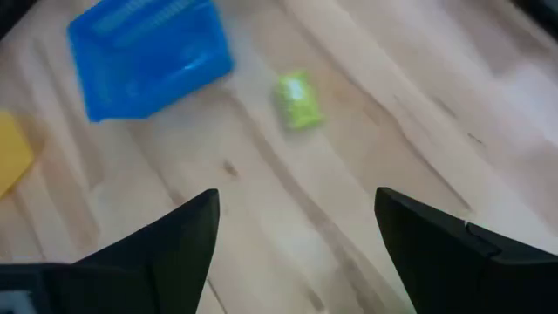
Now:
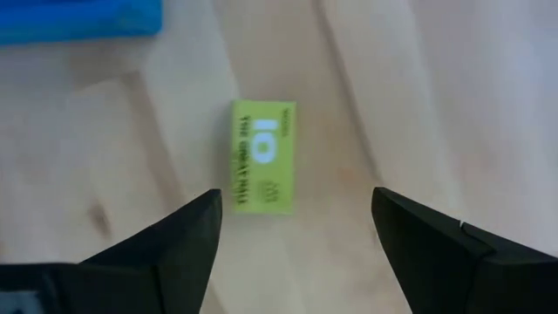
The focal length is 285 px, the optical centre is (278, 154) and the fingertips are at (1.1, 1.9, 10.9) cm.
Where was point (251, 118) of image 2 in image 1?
[287, 83]
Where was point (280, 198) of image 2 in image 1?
[312, 113]
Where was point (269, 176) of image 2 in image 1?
[303, 104]
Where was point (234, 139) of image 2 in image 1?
[282, 93]
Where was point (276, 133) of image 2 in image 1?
[301, 85]
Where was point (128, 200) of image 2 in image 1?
[240, 153]
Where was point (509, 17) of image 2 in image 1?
out of view
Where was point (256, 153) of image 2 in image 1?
[294, 95]
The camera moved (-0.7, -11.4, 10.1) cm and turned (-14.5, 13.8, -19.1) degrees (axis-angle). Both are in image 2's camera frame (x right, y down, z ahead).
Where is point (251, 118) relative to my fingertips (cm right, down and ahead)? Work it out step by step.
Match in image 1: (287, 83)
Lens distortion: small
Without the rotation = (287, 83) rotated by (14.5, -13.8, 19.1) degrees = (255, -5)
Parallax in y = -5 − 118 = -123 px
Pixels from centre = -5 − 154 = -159 px
Depth = (focal length × move down − pixels from centre × move ahead) / parallax = (285 × (-11.4) − (-159) × 10.1) / (-123) = (-3249 − (-1605.9)) / (-123) = -1643.1 / (-123) = 13.4 cm
Right of the camera = (x − centre x) × depth / focal length = (251 − 278) × 13.4 / 285 = -1.3 cm
Down from the camera = (y − centre y) × depth / focal length = (118 − 154) × 13.4 / 285 = -1.7 cm
From the fingertips = (right, down, depth) − fingertips = (-1.3, -1.7, 13.4) − (1.1, 1.9, 10.9) = (-2.4, -3.6, 2.5) cm
If I closed now, would that point be between the fingertips? no
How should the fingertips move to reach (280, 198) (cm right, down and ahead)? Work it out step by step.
Match in image 1: (312, 113)
Lens distortion: small
Without the rotation = (312, 113) rotated by (14.5, -13.8, 19.1) degrees = (269, 39)
Parallax in y = 39 − 198 = -159 px
Pixels from centre = 39 − 154 = -115 px
Depth = (focal length × move down − pixels from centre × move ahead) / parallax = (285 × (-11.4) − (-115) × 10.1) / (-159) = (-3249 − (-1161.5)) / (-159) = -2087.5 / (-159) = 13.1 cm
Right of the camera = (x − centre x) × depth / focal length = (280 − 278) × 13.1 / 285 = 0.1 cm
Down from the camera = (y − centre y) × depth / focal length = (198 − 154) × 13.1 / 285 = 2.0 cm
From the fingertips = (right, down, depth) − fingertips = (0.1, 2.0, 13.1) − (1.1, 1.9, 10.9) = (-1.0, 0.1, 2.2) cm
If I closed now, would that point be between the fingertips? no
